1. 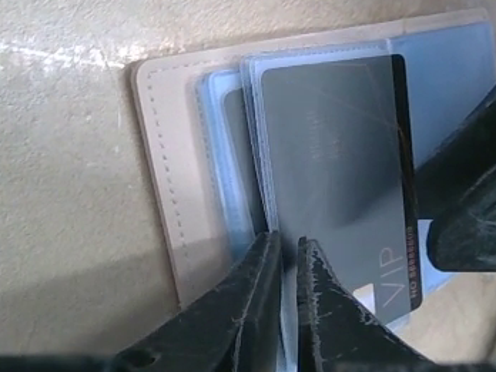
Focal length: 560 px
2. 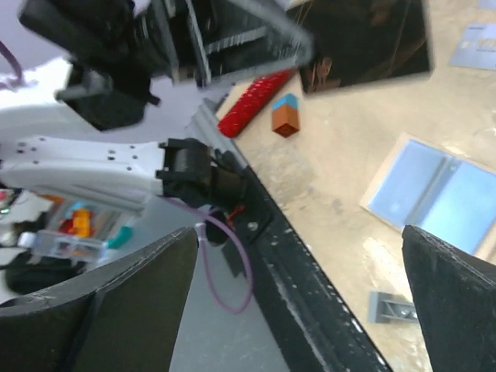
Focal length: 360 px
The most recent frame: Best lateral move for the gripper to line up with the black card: right.
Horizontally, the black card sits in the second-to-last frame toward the right.
